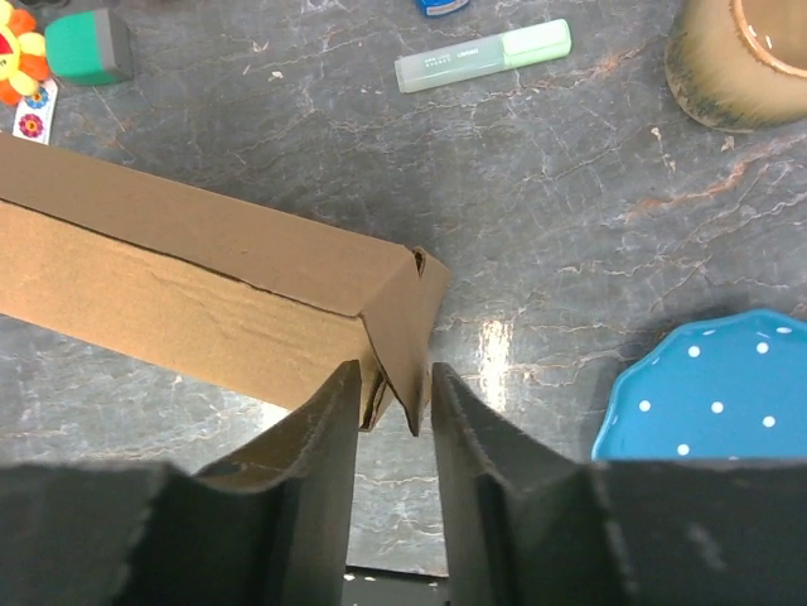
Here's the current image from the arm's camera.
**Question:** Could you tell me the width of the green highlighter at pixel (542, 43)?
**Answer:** 2 centimetres

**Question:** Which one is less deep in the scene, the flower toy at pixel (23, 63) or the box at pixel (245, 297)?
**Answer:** Pretty sure it's the box.

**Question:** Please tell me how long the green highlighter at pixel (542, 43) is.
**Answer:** 12 centimetres end to end.

